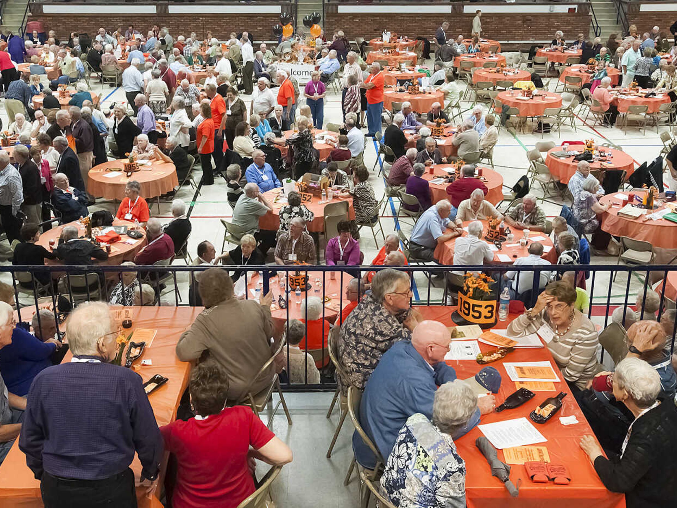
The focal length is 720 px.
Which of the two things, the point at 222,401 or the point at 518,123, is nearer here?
the point at 222,401

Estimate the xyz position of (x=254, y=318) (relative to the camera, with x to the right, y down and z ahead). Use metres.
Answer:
(-0.52, 0.40, 4.43)

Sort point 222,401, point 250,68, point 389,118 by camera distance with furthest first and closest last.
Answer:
point 250,68 → point 389,118 → point 222,401

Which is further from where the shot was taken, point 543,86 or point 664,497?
point 543,86

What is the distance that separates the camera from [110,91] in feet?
67.9

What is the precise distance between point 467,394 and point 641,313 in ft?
9.42

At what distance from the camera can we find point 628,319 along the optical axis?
5.88 m

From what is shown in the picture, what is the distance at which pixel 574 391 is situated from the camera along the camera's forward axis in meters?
4.69

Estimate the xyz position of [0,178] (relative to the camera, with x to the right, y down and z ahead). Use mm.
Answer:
(-4219, -945, 8818)

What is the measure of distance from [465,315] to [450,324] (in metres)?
0.13

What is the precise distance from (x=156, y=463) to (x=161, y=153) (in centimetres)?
850

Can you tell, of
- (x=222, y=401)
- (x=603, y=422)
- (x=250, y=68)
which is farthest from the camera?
(x=250, y=68)

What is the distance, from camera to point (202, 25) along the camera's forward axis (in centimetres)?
2670

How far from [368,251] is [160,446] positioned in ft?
22.3

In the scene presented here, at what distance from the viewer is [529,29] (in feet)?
87.8

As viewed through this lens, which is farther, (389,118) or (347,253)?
(389,118)

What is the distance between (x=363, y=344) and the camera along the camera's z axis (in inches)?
171

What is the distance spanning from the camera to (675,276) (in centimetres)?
753

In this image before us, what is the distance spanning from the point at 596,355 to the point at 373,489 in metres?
2.27

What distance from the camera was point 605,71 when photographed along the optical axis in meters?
17.4

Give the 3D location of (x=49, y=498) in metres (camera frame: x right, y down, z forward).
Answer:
(-1.32, 1.11, 3.23)

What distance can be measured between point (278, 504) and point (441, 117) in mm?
10124

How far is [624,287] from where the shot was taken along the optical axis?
29.4 ft
